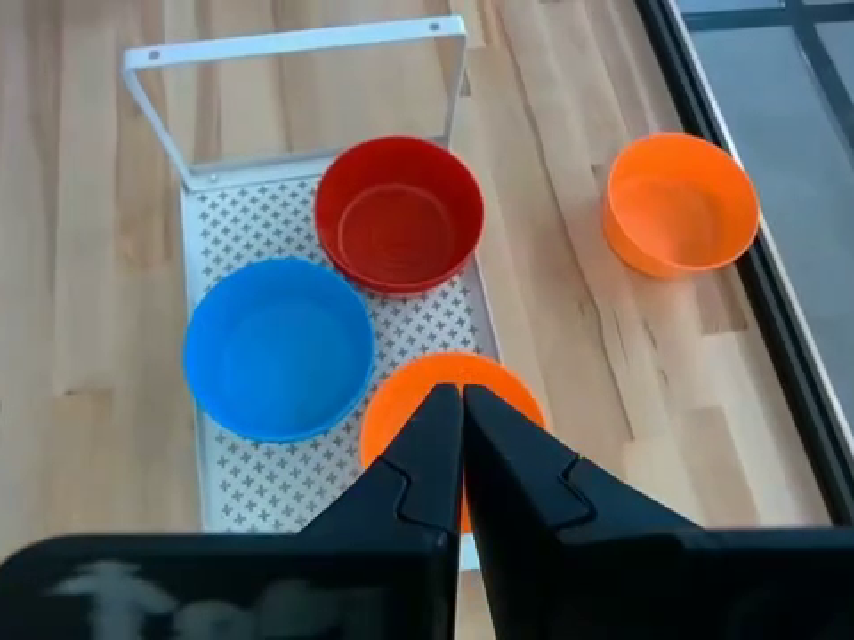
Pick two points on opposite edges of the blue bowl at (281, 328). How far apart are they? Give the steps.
Actual size ≈ 12.3 cm
Edges: (184, 350), (372, 350)
Size in pixels = 372 - 184 = 188 px
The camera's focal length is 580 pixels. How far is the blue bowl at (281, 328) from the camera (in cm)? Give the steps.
Depth = focal length × actual size / size in pixels = 580 × 12.3 / 188 = 37.9 cm
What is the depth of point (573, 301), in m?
0.457
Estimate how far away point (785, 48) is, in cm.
172.1
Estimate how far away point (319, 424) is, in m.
0.387
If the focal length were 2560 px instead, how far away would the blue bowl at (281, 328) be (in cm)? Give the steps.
Depth = focal length × actual size / size in pixels = 2560 × 12.3 / 188 = 167.5 cm
